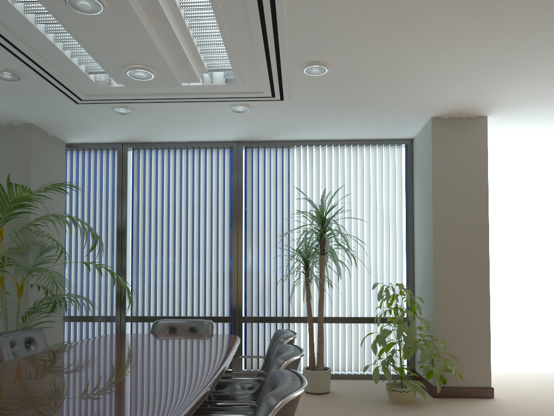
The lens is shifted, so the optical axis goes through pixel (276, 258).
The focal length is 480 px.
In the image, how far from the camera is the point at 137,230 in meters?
6.35

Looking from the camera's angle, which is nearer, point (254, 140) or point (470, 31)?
point (470, 31)

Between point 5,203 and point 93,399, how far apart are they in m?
3.18

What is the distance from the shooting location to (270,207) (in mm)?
6283

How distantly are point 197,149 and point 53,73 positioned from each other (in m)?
2.40

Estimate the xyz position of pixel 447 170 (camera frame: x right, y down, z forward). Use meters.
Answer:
(1.85, -0.96, 5.20)

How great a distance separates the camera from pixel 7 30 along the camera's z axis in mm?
3357

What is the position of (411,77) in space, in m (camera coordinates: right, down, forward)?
(1.17, -1.58, 4.17)

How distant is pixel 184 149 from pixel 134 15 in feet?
11.5

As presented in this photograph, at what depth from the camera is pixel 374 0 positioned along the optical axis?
118 inches

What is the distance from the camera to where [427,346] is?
4.80 m

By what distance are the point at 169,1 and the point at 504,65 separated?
2.72m

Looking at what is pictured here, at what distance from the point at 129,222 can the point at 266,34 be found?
11.9 feet

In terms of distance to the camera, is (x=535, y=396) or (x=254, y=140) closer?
(x=535, y=396)

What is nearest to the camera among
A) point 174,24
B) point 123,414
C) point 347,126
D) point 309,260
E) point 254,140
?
point 123,414

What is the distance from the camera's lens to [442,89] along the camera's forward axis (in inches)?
175

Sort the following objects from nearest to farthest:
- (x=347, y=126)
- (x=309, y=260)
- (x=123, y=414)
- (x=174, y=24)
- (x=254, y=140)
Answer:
1. (x=123, y=414)
2. (x=174, y=24)
3. (x=309, y=260)
4. (x=347, y=126)
5. (x=254, y=140)

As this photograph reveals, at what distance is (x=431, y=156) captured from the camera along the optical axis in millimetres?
5225

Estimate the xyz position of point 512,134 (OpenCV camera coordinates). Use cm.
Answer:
(290, -153, 588)

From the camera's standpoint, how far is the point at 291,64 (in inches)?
154

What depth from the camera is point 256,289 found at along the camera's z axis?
20.3 ft

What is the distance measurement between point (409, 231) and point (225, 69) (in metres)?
3.17

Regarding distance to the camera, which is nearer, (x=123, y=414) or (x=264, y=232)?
(x=123, y=414)
